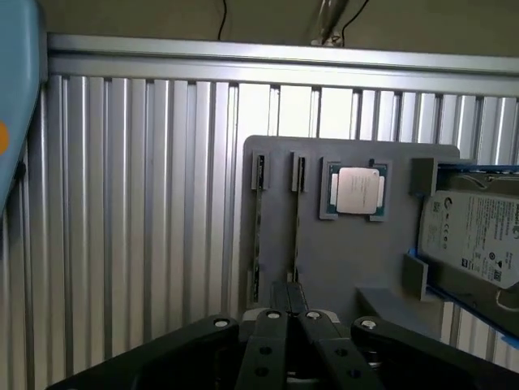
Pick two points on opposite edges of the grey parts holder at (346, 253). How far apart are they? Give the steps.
True size ≈ 17.1 cm
Edge pixels: (242, 216), (416, 236)
Apparent size = √((416 - 242)² + (236 - 216)²) = 175 px
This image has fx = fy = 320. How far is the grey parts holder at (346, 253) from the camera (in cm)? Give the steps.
Distance = focal length · true size / apparent size = 320 · 17.1 / 175 = 31.3 cm
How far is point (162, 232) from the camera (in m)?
0.315
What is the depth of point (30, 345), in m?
0.325
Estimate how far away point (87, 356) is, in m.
0.324
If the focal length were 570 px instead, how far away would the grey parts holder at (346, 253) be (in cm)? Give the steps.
Distance = focal length · true size / apparent size = 570 · 17.1 / 175 = 55.7 cm
